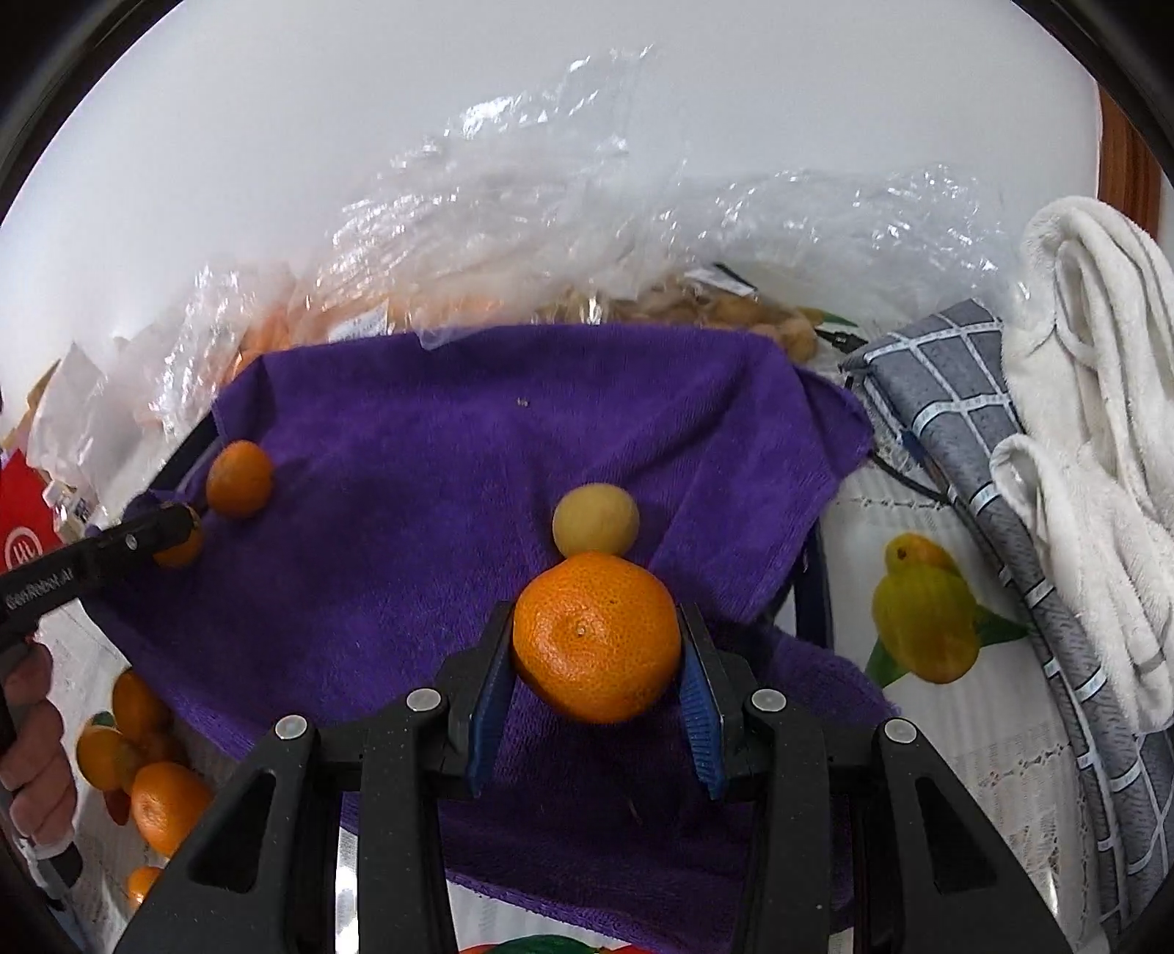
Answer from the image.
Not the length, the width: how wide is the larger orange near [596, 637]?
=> Measured across, the larger orange near [596, 637] comes to 3.8 cm.
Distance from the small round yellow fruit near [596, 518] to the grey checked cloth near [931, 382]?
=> A straight line from the grey checked cloth near [931, 382] to the small round yellow fruit near [596, 518] would be 16.0 cm long.
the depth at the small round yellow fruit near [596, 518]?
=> The small round yellow fruit near [596, 518] lies at roughly 13.6 cm from the camera.
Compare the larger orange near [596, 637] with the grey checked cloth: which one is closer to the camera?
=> In the comparison between the larger orange near [596, 637] and the grey checked cloth, the closer to the camera is the larger orange.
